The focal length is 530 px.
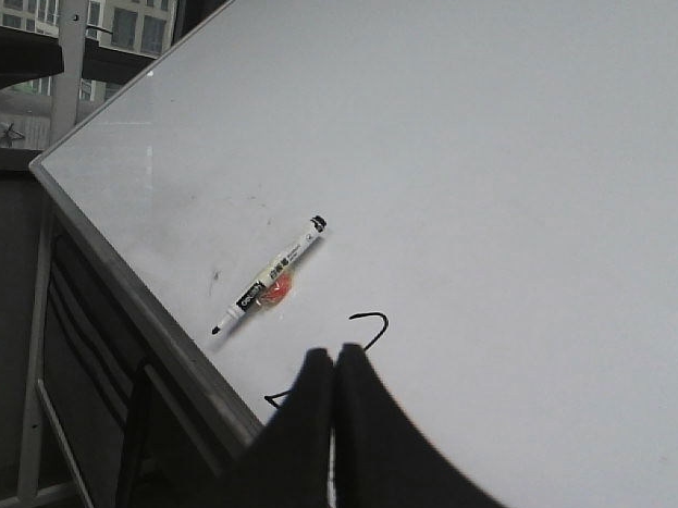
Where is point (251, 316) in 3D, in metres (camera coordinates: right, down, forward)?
(-0.076, 0.054, 0.466)

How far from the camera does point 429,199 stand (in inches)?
18.02

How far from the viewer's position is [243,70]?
29.40 inches

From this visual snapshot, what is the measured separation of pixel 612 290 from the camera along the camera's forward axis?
0.344 metres

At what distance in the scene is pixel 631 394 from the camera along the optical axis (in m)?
0.305

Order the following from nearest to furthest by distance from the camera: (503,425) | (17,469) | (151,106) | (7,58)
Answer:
1. (503,425)
2. (7,58)
3. (151,106)
4. (17,469)

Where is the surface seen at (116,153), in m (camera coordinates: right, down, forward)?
(-0.317, -0.143, 0.763)

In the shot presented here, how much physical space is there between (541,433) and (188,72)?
28.67 inches

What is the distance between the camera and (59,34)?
2.729 ft

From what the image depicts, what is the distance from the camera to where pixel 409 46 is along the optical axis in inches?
23.79

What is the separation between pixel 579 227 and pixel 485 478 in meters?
0.184

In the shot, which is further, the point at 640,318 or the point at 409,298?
the point at 409,298

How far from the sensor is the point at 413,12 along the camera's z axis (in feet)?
2.110

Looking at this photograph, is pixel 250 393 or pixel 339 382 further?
pixel 250 393

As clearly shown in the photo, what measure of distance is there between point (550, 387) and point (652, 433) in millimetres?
56

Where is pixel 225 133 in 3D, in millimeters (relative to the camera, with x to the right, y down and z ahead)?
(-143, -152, 669)

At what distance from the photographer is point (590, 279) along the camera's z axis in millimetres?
355

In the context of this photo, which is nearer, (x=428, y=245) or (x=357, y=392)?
(x=357, y=392)

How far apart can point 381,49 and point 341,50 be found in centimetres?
6.2

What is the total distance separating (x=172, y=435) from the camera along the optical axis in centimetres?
57.6

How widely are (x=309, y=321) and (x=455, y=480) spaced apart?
0.369 metres

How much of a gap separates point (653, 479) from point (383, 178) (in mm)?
311

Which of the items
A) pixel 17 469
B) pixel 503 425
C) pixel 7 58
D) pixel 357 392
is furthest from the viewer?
pixel 17 469
